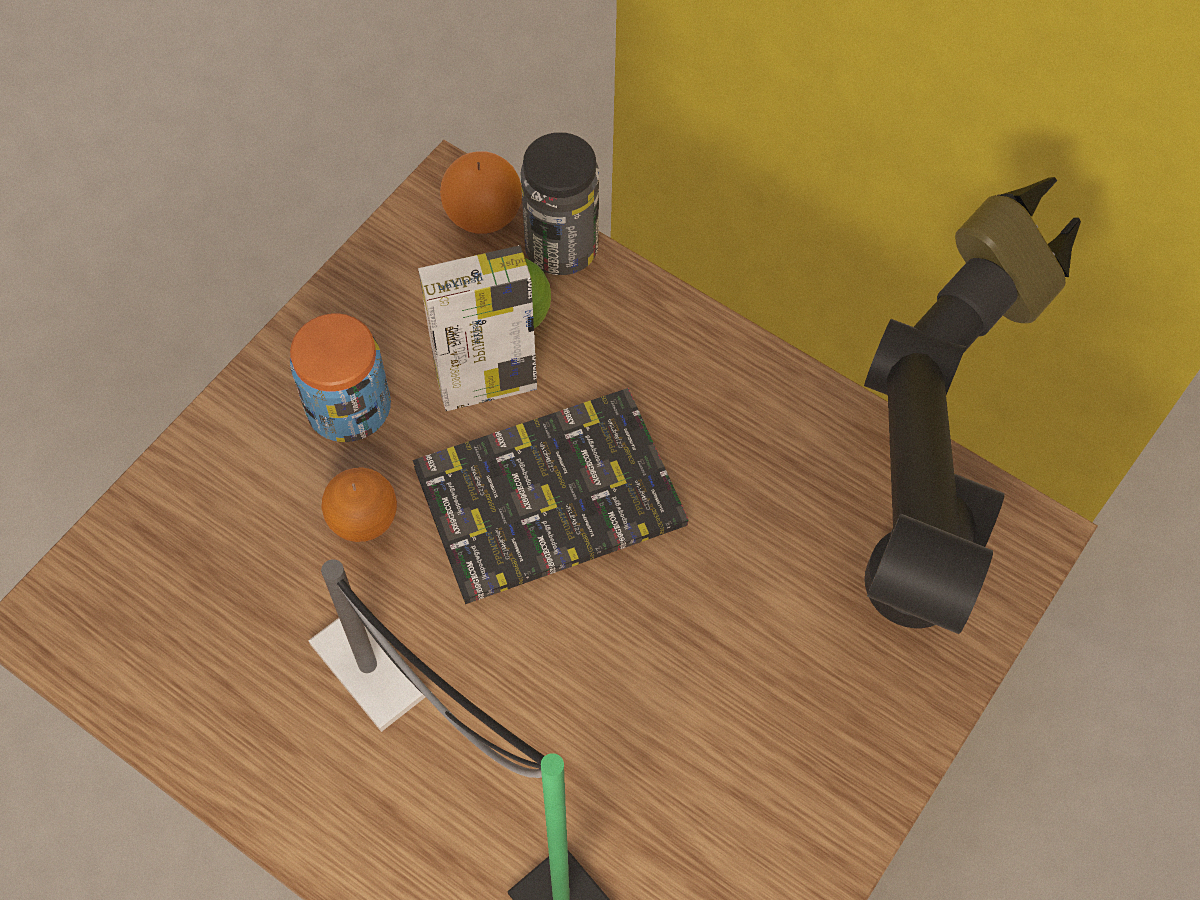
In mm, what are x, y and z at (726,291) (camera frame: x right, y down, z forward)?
(179, -225, 2179)

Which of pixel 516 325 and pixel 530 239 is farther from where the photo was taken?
pixel 530 239

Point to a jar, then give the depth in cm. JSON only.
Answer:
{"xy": [340, 377], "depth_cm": 136.1}

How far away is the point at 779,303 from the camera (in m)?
2.118

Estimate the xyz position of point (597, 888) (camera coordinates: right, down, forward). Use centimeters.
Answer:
(-0.2, 35.7, 125.2)

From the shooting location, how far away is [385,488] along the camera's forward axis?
137.6cm

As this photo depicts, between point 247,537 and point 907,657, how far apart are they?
60.7 centimetres

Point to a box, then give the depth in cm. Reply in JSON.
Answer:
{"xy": [481, 326], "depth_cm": 135.7}

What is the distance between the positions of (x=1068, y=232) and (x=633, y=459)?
47.5 centimetres

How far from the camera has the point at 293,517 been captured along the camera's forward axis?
141.9 centimetres

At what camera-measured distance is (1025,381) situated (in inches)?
75.20

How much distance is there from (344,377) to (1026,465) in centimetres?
105.6

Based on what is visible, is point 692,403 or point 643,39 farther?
point 643,39

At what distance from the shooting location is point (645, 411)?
147.4 cm

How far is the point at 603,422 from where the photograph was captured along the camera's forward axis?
1452mm

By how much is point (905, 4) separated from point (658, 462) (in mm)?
541

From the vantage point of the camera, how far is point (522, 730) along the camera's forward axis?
4.356 ft

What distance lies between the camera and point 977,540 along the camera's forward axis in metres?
1.225

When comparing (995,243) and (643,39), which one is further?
(643,39)
